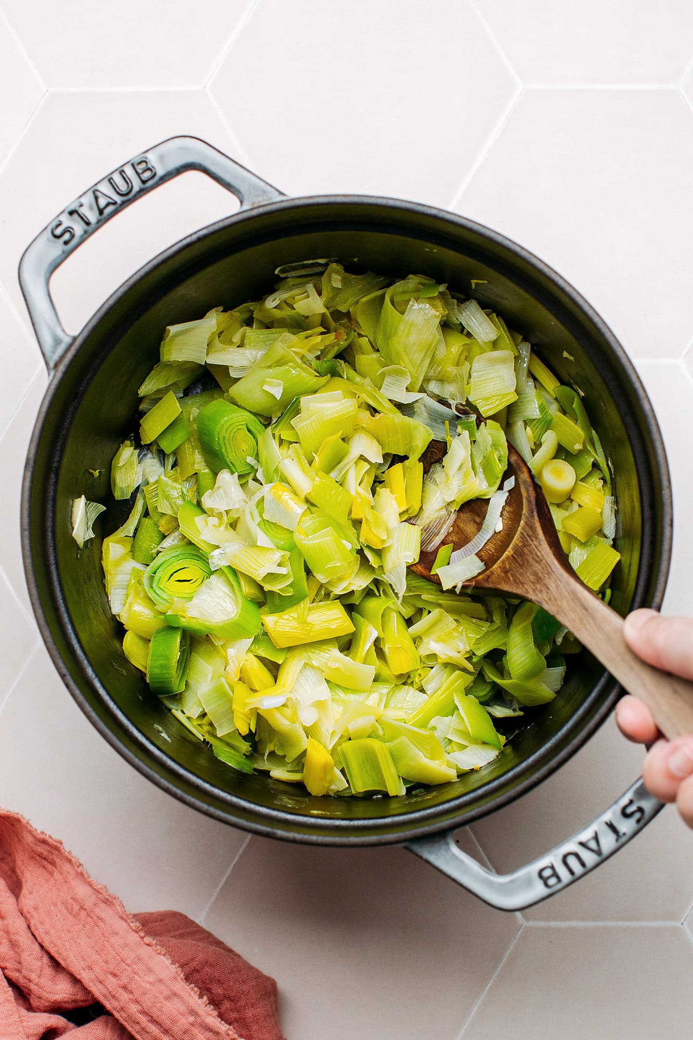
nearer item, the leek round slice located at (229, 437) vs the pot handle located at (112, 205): The pot handle
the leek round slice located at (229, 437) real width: 3 cm
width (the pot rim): 24 cm
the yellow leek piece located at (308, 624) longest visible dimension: 4 cm
